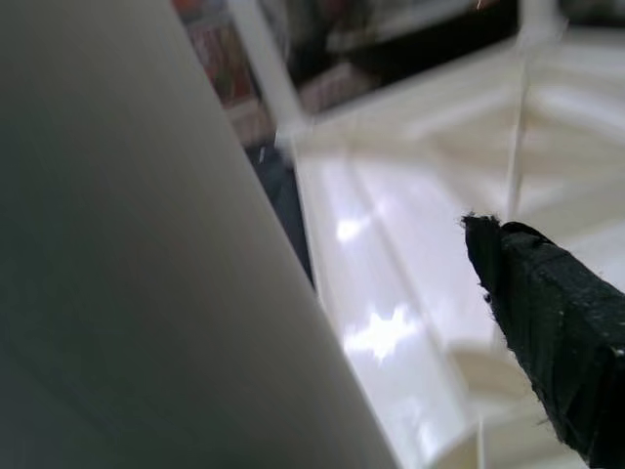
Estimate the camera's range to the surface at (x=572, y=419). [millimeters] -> Approximately 65 mm.
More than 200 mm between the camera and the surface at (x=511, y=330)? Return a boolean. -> False
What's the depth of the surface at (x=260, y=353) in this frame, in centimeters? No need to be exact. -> Approximately 6 cm.
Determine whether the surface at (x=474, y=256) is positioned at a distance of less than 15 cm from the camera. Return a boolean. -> True
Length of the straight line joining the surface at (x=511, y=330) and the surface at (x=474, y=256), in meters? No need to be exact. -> Approximately 0.02 m.
